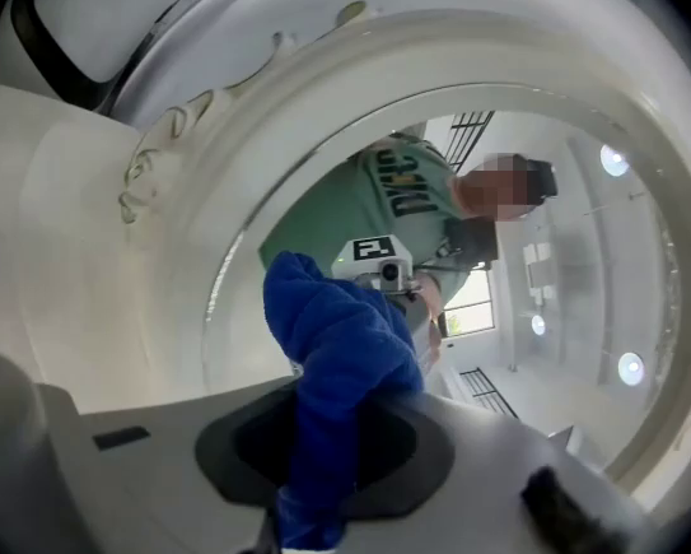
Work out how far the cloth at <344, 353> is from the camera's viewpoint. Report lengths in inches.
2.5in, roughly.
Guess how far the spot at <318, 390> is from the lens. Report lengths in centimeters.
The spot at <318, 390> sits about 6.2cm away.
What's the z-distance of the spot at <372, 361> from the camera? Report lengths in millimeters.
About 64mm from the camera.
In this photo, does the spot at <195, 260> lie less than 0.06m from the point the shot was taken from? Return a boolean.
false
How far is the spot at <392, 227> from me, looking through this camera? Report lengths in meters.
It's about 0.550m away.
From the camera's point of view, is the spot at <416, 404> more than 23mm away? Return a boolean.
true
